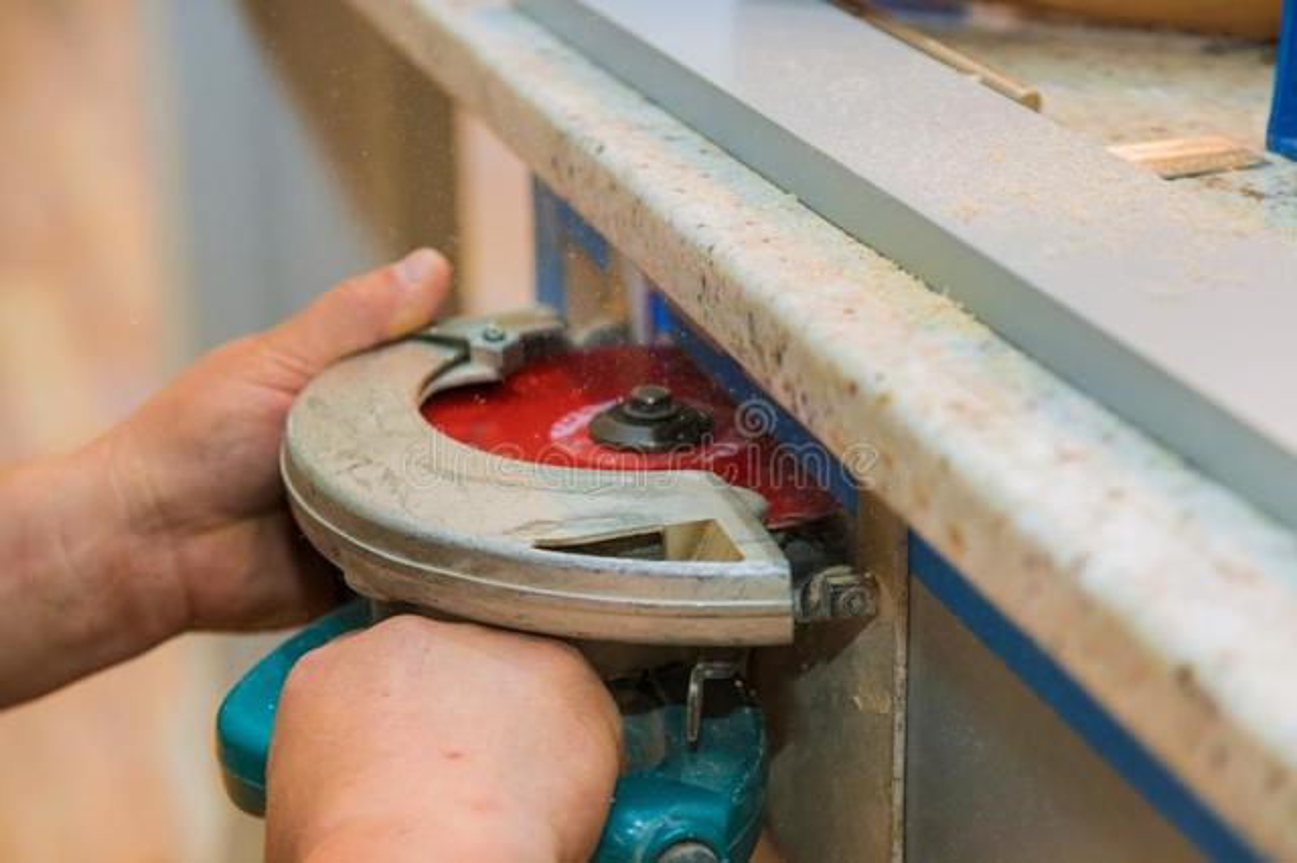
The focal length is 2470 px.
Ranking point (1091,434) and point (118,487) by depth, the farther comes out as point (118,487).
Comparing how far point (150,598) and point (663,132) are from the camera, the farther is point (150,598).
The distance between the lens and the red circular blade @ (598,385) is 35 inches.
